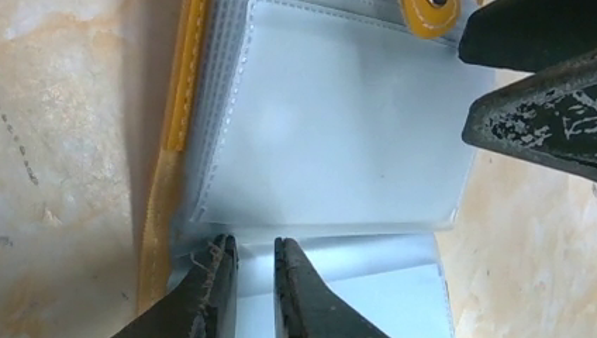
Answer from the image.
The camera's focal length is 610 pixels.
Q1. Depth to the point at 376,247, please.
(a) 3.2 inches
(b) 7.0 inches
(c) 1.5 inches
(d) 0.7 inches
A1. (b) 7.0 inches

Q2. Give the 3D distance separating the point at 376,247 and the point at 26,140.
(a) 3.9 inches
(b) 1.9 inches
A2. (a) 3.9 inches

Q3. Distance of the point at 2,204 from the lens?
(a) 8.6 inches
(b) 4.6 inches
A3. (b) 4.6 inches

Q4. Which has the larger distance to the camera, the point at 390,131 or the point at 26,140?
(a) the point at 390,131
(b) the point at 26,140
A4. (a) the point at 390,131

